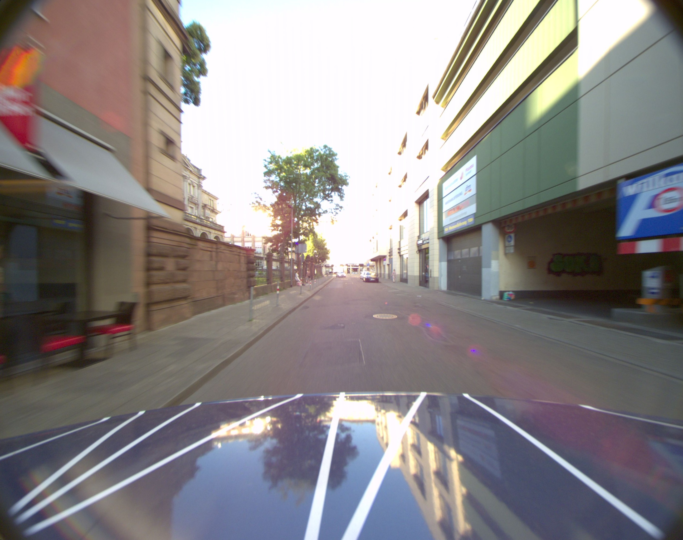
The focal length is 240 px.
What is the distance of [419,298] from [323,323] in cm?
897

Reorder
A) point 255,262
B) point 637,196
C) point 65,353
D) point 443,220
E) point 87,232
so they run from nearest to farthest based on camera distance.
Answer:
point 65,353
point 87,232
point 637,196
point 255,262
point 443,220

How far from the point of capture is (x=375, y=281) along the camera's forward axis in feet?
113

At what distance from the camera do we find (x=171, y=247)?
6.31 m

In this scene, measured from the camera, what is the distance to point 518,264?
39.9ft

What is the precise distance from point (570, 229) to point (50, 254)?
18681 millimetres

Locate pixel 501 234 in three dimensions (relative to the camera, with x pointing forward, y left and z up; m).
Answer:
(12.10, -8.00, 1.92)

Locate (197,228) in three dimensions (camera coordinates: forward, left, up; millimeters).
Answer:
(33128, 20107, 6022)

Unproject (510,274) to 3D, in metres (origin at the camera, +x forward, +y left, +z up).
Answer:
(12.15, -8.49, -0.07)

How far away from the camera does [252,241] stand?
3079 inches

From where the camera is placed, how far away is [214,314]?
8.37 m

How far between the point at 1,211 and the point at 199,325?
14.2 ft

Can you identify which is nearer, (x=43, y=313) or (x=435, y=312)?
(x=43, y=313)

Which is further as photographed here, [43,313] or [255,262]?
[255,262]

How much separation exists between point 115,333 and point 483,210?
14626 millimetres

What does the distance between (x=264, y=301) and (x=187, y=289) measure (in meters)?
5.16

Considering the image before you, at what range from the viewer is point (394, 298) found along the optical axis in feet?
46.7

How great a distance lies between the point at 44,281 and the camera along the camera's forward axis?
4539 millimetres

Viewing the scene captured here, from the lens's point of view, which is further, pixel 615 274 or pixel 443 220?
pixel 443 220

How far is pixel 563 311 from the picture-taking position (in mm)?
9309

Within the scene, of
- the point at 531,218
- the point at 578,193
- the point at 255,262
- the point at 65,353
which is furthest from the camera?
the point at 255,262

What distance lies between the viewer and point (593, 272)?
12.1 m

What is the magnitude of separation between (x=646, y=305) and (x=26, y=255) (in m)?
14.1
